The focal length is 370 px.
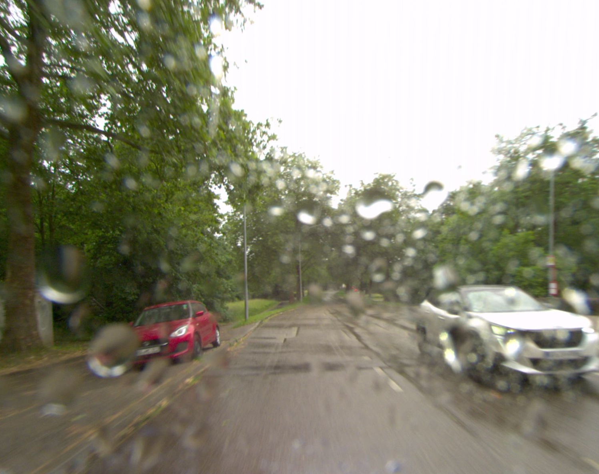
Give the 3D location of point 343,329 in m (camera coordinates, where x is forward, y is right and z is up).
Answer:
(13.95, 1.80, -3.66)

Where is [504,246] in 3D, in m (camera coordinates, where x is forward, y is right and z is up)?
(25.13, 14.58, -0.72)

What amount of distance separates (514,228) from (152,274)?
30273 mm

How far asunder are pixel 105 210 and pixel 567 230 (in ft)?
113

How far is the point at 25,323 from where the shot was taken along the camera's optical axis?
34.7 feet

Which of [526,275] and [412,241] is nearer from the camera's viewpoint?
[526,275]

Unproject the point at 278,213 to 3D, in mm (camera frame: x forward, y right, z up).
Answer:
(41633, -2095, 2421)

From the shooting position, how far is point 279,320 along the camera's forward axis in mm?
21008

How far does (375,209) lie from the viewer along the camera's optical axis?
52.8 meters

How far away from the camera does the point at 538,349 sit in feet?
16.2

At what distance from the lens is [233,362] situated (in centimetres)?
886

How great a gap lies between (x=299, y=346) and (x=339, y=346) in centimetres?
150

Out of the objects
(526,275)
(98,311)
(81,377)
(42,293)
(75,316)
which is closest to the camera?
(81,377)

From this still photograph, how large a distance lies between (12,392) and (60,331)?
11.4 m

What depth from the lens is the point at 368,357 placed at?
8080 mm

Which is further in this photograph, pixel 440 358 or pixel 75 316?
pixel 75 316

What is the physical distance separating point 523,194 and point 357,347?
82.4 feet

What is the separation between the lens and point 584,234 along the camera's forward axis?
2913 cm

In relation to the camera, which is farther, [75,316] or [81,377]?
[75,316]

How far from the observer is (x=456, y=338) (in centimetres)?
605

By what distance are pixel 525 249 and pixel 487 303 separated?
68.5ft

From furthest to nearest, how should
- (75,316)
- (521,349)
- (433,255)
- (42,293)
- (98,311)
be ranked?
(433,255)
(98,311)
(75,316)
(42,293)
(521,349)

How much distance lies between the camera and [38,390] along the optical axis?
732 centimetres
